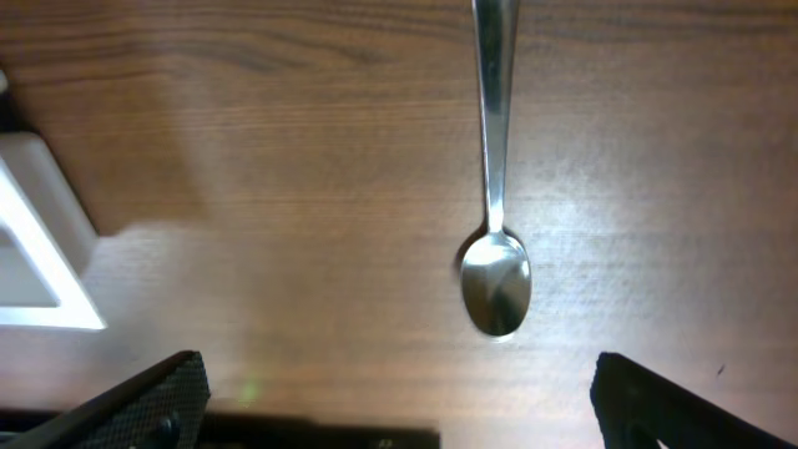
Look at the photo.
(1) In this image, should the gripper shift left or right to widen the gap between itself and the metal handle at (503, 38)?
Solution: left
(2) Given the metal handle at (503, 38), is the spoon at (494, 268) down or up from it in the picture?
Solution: down
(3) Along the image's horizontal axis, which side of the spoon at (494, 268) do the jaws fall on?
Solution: left
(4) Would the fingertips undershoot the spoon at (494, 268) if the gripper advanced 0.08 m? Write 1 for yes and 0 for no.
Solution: 1
